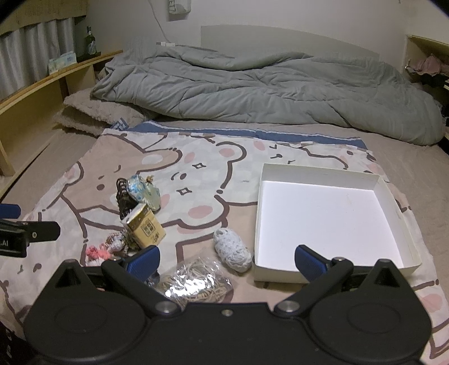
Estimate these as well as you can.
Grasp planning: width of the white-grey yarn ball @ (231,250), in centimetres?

4.3 cm.

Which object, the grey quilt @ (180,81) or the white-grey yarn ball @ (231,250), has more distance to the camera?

The grey quilt.

